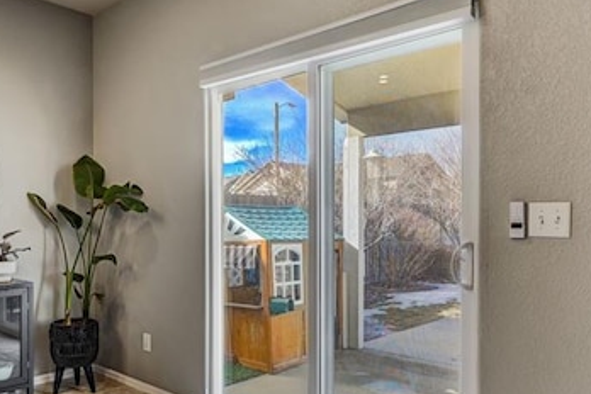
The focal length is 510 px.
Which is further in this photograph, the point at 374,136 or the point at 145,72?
the point at 145,72

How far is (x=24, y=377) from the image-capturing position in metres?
2.92

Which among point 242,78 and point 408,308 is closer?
point 408,308

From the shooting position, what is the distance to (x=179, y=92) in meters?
3.18

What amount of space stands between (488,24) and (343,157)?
79 centimetres

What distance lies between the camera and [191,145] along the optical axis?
10.2 feet

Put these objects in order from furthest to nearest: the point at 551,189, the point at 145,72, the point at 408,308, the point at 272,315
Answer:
the point at 145,72 → the point at 272,315 → the point at 408,308 → the point at 551,189

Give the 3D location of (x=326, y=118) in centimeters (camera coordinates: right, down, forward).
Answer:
(13, -38, 261)

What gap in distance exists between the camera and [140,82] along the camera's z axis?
11.3 ft

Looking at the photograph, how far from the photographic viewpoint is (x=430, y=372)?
228cm

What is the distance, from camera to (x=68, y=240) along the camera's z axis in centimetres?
357

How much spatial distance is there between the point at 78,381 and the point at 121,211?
4.09 feet

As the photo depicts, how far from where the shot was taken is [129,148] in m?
3.48

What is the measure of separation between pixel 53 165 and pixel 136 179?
2.25ft

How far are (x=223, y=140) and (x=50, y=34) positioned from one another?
1660 mm

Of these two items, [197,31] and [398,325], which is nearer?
[398,325]

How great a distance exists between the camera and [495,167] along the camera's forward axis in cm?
207

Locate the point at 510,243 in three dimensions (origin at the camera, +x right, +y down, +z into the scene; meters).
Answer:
(0.77, 0.18, 2.03)

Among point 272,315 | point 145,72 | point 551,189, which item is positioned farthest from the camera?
point 145,72

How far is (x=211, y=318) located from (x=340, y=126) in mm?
1347

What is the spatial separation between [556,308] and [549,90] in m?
0.76

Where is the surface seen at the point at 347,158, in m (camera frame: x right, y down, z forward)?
(0.23, -0.18, 2.56)

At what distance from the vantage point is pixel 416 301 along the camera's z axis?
7.63 ft
